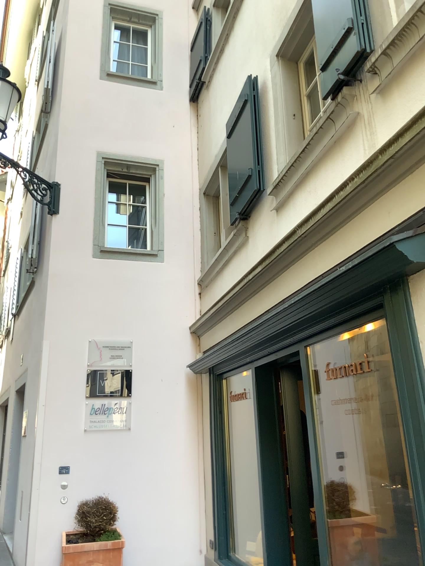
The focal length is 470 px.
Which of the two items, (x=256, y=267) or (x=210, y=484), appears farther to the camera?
(x=210, y=484)

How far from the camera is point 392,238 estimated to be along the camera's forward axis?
2.03 m

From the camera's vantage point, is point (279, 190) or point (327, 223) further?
point (279, 190)

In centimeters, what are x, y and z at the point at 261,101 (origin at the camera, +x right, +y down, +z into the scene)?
(41, -155, 407)

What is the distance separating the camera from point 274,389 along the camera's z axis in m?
4.16

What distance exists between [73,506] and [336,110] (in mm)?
4230

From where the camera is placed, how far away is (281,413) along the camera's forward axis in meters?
4.12

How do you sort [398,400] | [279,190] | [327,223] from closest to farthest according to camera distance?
[398,400]
[327,223]
[279,190]

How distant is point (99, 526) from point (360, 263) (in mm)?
3648

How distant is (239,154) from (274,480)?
2864 millimetres

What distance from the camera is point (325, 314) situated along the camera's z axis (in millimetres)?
2799

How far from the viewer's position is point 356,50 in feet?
8.51

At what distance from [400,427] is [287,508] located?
217 cm

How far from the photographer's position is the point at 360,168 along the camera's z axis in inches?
93.3

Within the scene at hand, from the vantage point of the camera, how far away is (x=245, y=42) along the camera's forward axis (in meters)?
4.81

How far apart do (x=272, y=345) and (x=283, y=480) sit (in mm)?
1275

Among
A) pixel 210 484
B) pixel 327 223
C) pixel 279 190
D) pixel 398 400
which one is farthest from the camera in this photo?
pixel 210 484

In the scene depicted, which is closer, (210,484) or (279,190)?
(279,190)

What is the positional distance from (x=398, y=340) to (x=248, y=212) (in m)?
2.24

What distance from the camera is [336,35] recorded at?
2.68m

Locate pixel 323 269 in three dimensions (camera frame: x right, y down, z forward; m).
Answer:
(0.67, -0.07, 2.89)

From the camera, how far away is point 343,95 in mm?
2748

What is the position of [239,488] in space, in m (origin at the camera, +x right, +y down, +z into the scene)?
(0.26, 2.11, 4.80)
